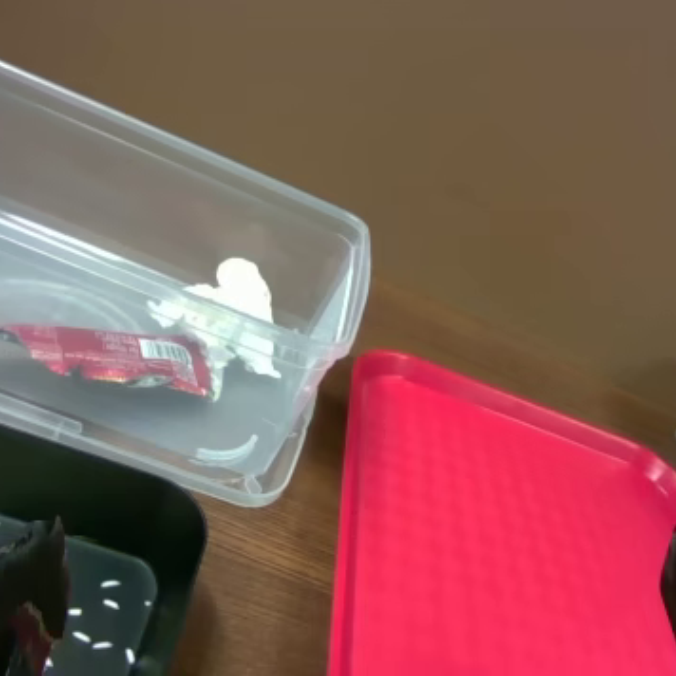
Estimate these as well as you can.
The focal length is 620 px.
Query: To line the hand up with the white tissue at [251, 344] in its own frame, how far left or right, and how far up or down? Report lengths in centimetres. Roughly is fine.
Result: Left: 5 cm and down: 5 cm
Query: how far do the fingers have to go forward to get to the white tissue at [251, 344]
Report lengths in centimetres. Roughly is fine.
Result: ~17 cm
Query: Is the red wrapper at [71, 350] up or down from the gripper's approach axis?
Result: Down
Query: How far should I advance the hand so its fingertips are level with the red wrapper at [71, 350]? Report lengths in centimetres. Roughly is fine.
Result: ~20 cm
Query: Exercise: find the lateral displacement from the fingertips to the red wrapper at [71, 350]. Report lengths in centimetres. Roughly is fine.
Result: Left: 15 cm
